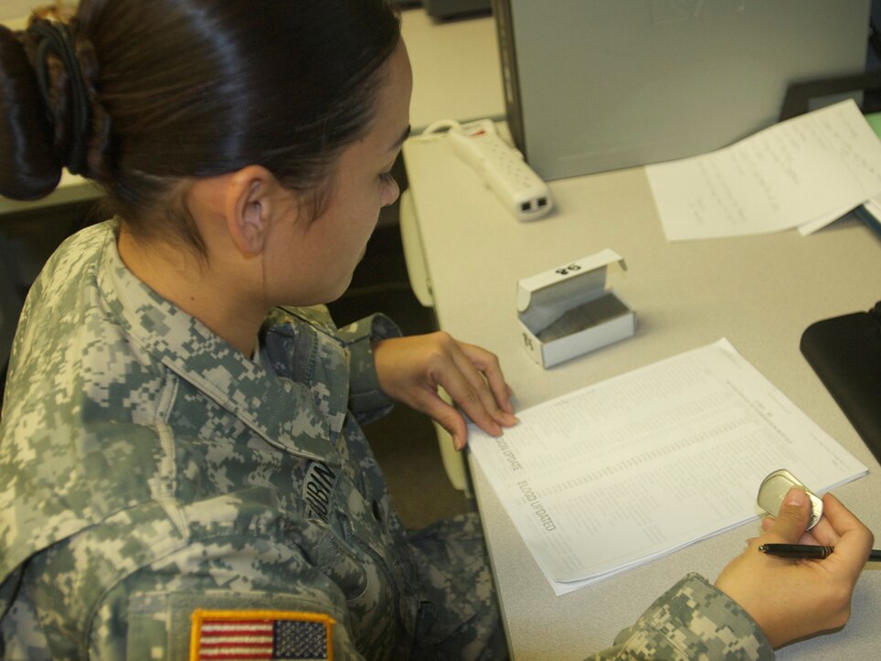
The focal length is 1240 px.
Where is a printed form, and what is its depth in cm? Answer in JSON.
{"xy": [652, 462], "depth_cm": 89.8}
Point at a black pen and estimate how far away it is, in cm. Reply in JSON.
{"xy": [823, 551], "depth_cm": 79.3}
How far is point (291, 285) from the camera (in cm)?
84.1
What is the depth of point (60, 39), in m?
0.73
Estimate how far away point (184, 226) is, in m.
0.79
